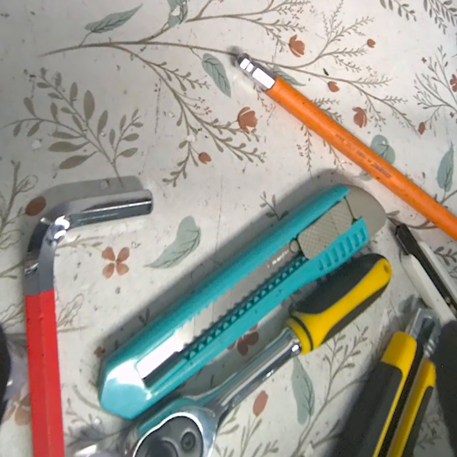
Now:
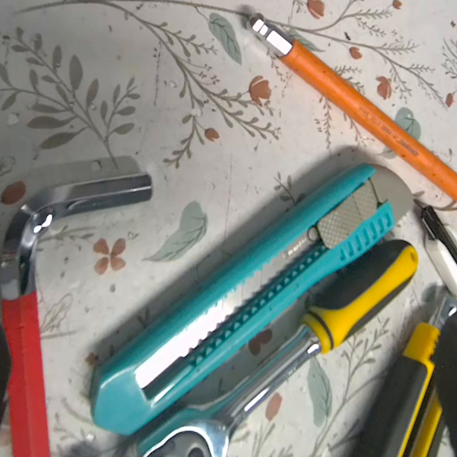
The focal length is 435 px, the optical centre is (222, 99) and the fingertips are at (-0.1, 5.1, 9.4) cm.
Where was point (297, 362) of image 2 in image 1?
[280, 361]
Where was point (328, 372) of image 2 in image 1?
[310, 373]
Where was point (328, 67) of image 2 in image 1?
[308, 99]
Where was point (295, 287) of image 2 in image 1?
[278, 293]
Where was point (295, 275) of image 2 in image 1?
[278, 282]
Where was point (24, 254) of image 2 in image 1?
[44, 258]
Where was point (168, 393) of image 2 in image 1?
[165, 383]
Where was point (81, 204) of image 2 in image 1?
[92, 216]
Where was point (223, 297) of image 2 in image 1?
[213, 300]
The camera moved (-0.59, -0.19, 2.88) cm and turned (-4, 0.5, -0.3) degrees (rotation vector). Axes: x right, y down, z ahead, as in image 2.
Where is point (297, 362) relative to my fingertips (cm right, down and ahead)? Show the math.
Same point in image 1: (280, 361)
Lens distortion: small
Without the rotation = (280, 361) rotated by (4, -0.5, 0.3) degrees = (273, 321)
Shift in y = 321 - 362 = -41 px
Pixels from centre = 321 - 99 = 222 px
Depth = (focal length · move down - pixels from centre · move ahead) / shift = (435 · (-0.19) - 222 · 2.88) / (-41) = (-82.65 - 639.36) / (-41) = -722.01 / (-41) = 17.6 cm
Right of the camera ≈ 3.0 cm
Down from the camera ≈ 9.9 cm
From the fingertips = (right, down, depth) - fingertips = (3.0, 9.9, 17.6) - (-0.1, 5.1, 9.4) = (3.1, 4.8, 8.2) cm
Between the fingers? no
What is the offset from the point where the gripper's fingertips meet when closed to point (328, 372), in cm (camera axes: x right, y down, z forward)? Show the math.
Same point in image 1: (310, 373)
Lens distortion: small
Without the rotation = (310, 373) rotated by (4, -0.5, 0.3) degrees = (301, 332)
Shift in y = 332 - 372 = -40 px
Pixels from centre = 332 - 99 = 233 px
Depth = (focal length · move down - pixels from centre · move ahead) / shift = (435 · (-0.19) - 233 · 2.88) / (-40) = (-82.65 - 671.04) / (-40) = -753.69 / (-40) = 18.8 cm
Right of the camera ≈ 4.6 cm
Down from the camera ≈ 11.0 cm
From the fingertips = (right, down, depth) - fingertips = (4.6, 11.0, 18.8) - (-0.1, 5.1, 9.4) = (4.7, 5.9, 9.4) cm
Between the fingers? no
